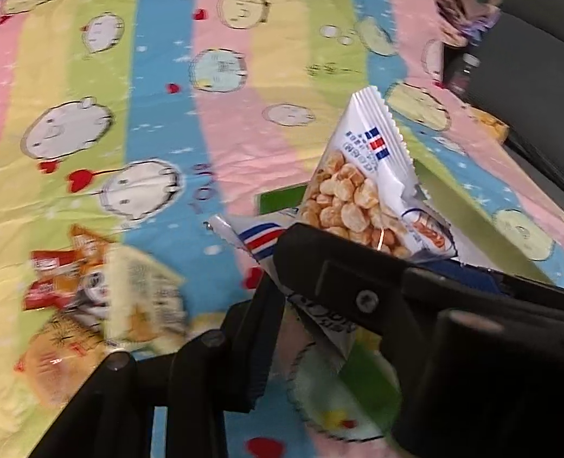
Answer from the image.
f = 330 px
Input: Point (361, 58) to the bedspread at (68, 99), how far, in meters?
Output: 0.573 m
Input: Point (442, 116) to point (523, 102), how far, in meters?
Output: 0.212 m
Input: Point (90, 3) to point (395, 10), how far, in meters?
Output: 0.668 m
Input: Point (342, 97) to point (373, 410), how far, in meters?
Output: 0.545 m
